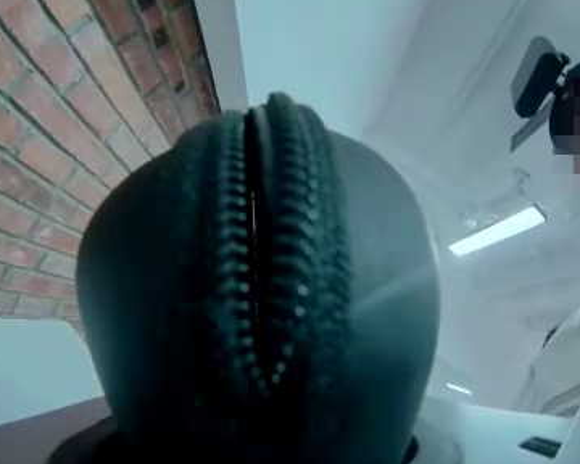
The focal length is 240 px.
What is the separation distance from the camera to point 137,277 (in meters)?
0.062

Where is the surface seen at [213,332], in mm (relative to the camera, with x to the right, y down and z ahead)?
(-21, 28, 61)

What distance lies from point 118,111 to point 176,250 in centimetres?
46.2

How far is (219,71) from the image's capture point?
441mm

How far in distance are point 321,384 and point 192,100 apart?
61.1 centimetres

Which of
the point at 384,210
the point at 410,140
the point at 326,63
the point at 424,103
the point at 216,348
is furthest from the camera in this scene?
the point at 410,140

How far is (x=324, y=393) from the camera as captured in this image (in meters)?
0.061

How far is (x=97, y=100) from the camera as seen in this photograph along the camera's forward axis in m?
0.312

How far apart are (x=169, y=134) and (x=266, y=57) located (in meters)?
0.268

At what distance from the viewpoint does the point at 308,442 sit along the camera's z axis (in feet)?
0.191

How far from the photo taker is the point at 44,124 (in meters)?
0.247

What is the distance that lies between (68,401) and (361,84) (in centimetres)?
152.3

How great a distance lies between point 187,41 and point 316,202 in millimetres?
527

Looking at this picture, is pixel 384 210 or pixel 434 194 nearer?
pixel 384 210

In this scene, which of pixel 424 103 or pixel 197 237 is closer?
pixel 197 237

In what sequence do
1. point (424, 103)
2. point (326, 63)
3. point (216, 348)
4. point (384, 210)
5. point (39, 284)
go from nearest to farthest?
point (216, 348), point (384, 210), point (39, 284), point (326, 63), point (424, 103)

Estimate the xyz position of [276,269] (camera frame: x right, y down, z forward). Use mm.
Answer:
(-4, 11, 68)

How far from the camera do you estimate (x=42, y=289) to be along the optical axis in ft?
1.180

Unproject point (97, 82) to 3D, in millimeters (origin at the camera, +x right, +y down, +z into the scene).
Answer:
(-294, -253, 294)

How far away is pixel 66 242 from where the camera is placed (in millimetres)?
382

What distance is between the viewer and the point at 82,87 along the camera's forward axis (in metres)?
0.276

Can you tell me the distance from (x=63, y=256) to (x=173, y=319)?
554mm

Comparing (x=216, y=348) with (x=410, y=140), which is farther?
(x=410, y=140)
